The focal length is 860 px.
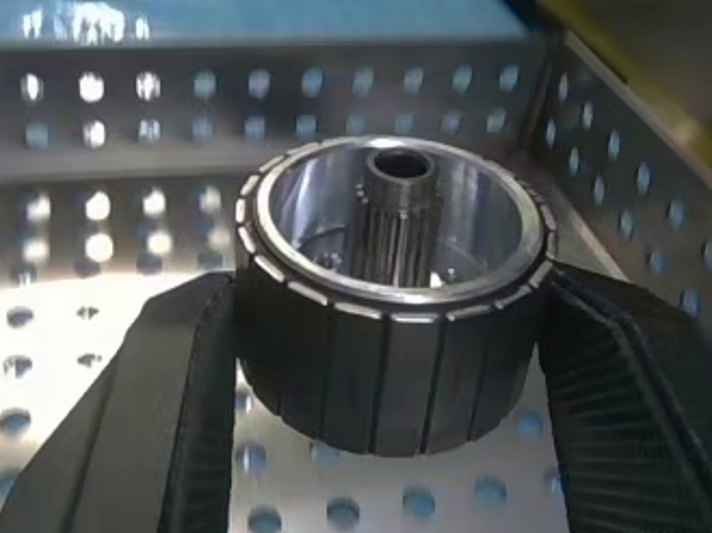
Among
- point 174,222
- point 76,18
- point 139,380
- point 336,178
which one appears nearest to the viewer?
point 139,380

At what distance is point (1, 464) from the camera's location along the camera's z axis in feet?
0.506

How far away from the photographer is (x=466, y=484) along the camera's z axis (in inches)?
6.44

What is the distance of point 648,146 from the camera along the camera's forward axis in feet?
0.708

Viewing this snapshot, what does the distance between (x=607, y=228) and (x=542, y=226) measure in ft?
0.445

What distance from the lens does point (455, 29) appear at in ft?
1.053

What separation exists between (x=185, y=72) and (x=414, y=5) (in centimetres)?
13.8

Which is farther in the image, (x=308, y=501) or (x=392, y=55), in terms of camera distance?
(x=392, y=55)

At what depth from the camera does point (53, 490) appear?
6.6 centimetres

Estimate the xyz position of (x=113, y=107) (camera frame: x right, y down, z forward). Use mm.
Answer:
(-66, -43, 224)

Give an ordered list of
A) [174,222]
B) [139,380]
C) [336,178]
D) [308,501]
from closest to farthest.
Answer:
[139,380], [336,178], [308,501], [174,222]

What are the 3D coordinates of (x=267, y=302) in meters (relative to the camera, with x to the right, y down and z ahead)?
(-0.010, 0.004, 0.093)

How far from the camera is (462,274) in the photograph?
114 mm

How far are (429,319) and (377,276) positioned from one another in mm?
23

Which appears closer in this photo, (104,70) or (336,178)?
(336,178)

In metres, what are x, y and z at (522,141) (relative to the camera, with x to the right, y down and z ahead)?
(0.049, -0.037, 0.258)

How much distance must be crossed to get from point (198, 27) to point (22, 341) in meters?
0.152

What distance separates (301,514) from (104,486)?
9.3 cm

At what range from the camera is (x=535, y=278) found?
3.65 inches

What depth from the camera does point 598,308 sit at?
89 mm

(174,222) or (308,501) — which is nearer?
(308,501)

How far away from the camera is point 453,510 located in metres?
0.159
